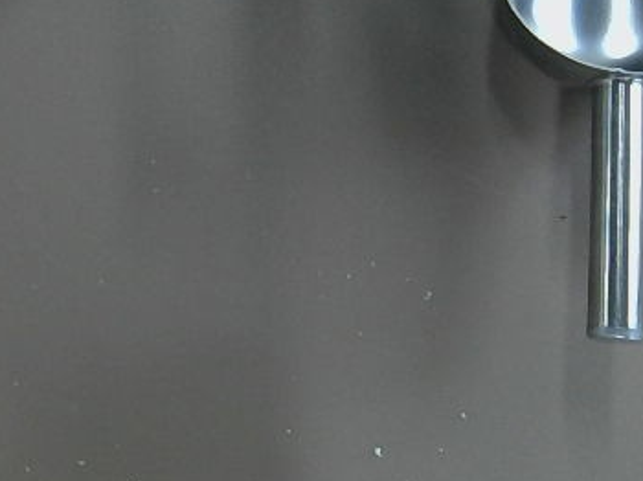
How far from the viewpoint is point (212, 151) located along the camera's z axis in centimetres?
35.3

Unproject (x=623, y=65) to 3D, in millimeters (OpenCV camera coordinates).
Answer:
(116, -68, 327)

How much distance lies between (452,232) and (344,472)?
0.11 meters

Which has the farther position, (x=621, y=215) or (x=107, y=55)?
(x=107, y=55)

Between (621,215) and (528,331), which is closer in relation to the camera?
(621,215)

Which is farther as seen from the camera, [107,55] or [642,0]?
[107,55]

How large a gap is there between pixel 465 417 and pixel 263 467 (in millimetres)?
83

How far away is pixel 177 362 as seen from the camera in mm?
347

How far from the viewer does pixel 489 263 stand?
0.35 meters

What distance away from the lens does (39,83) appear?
35.6 centimetres

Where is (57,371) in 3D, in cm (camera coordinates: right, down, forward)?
(-10.8, 5.4, 34.8)

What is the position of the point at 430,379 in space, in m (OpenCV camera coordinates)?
(0.044, 0.056, 0.345)

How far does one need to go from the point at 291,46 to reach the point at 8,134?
0.12 m

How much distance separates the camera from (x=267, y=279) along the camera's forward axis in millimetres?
349

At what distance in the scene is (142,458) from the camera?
0.34m

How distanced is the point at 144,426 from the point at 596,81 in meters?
0.22

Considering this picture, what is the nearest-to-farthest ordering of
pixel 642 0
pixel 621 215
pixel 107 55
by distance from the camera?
pixel 621 215 < pixel 642 0 < pixel 107 55

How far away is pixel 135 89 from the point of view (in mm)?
355

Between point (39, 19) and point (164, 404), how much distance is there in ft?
0.56

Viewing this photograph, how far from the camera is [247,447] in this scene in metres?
0.34

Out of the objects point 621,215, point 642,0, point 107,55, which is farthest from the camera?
point 107,55

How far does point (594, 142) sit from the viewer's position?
309 mm
